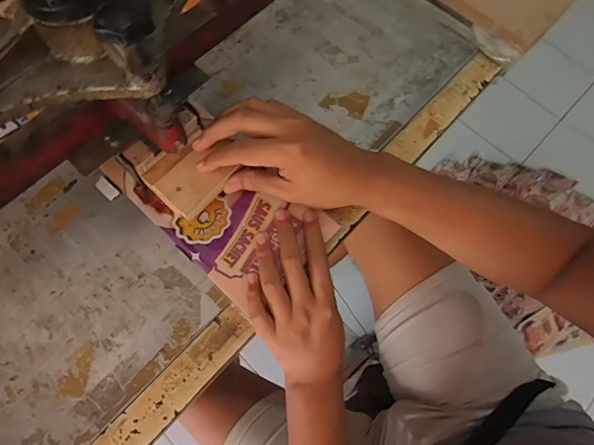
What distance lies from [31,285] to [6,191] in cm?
9.3

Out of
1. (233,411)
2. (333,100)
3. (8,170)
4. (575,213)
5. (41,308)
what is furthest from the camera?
(575,213)

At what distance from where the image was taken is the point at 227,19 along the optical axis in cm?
36.6

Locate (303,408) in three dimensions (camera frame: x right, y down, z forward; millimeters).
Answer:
(6, 184, 377)

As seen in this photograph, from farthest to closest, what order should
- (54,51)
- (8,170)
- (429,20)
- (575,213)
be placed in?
(575,213), (429,20), (8,170), (54,51)

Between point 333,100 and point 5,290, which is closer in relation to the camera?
point 5,290

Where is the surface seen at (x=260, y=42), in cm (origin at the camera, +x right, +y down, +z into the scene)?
(-4.5, -21.8, 45.7)

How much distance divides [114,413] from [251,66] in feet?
1.252

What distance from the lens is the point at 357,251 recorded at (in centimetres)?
62.0

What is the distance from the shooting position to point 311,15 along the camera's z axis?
0.474 m

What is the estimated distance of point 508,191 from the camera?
139.6 centimetres

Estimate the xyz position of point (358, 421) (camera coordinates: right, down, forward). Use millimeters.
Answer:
(94, 307, 593)

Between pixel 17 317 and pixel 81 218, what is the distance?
0.340ft

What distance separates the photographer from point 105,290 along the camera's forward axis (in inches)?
13.51

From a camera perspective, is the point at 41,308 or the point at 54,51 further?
the point at 41,308

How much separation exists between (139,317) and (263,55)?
0.321m

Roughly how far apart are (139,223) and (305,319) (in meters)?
0.186

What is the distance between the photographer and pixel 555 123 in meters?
1.671

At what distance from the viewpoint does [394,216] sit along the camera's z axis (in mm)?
384

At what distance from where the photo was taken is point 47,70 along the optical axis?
10.06 inches

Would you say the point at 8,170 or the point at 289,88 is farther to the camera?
the point at 289,88

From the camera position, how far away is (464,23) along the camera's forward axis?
0.488 m

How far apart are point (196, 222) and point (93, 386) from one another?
0.551ft
